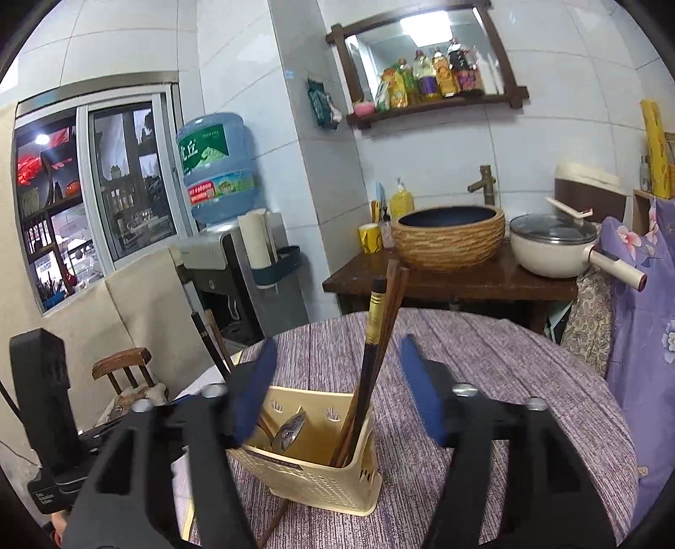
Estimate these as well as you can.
The depth of point column 148, row 106 is 70.9 cm.
The z-distance from the camera to point column 434, row 410 is 7.6 cm.
From the viewpoint of this photo, point column 353, row 341 is 51.4 cm away.
Measured from the camera, point column 507, row 253 is 72.4 cm away.
Given point column 212, row 123 and point column 275, row 307, the farther one from the lens is point column 275, row 307.
